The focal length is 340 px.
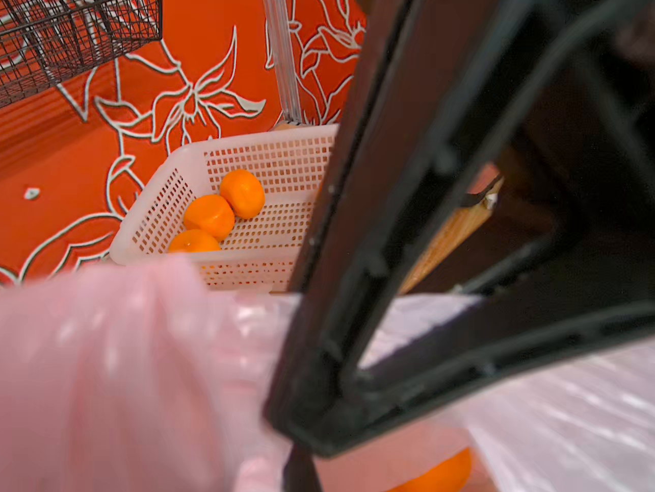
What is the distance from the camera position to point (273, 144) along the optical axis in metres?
0.555

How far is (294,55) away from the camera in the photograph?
2.574 feet

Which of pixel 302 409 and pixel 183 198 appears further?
pixel 183 198

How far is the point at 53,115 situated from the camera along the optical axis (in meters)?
0.426

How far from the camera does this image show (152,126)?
1.857 ft

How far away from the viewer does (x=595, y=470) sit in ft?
0.238

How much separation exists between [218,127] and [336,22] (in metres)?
0.311

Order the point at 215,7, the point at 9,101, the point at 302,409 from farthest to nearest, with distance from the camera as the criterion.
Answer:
the point at 215,7 > the point at 9,101 > the point at 302,409

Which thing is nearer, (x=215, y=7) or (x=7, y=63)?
(x=7, y=63)

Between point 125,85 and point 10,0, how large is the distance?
165 mm

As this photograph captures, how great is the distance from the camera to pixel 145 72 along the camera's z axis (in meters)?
0.527

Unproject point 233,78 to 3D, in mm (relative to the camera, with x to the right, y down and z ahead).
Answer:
(-203, -334, 697)

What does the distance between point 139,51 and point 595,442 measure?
65.1 cm

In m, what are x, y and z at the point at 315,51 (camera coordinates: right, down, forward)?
(-0.031, -0.404, 0.752)

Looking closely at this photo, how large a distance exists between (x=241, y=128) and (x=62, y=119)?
0.380 metres

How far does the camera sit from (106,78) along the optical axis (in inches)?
18.71

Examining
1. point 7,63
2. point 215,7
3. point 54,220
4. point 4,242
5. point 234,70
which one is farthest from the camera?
point 234,70

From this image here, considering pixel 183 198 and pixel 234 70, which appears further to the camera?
pixel 234 70

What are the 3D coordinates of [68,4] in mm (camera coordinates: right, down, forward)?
(-343, -299, 399)

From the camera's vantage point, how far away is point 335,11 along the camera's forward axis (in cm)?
68.1

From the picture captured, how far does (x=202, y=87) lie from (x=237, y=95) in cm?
9.9

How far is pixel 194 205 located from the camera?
1.633 feet
